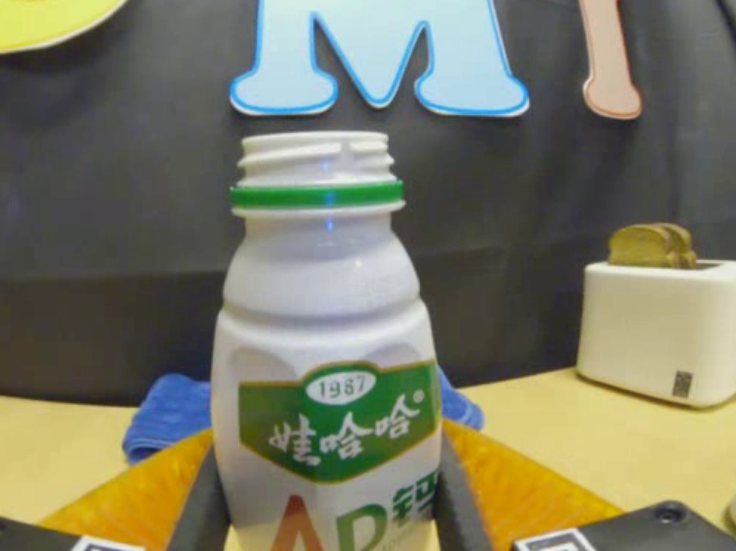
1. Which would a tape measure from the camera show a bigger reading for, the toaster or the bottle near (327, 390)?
the toaster
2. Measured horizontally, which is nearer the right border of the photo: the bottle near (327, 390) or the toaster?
the toaster
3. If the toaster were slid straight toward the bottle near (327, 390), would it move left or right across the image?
left
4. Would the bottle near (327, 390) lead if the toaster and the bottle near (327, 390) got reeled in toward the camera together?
yes
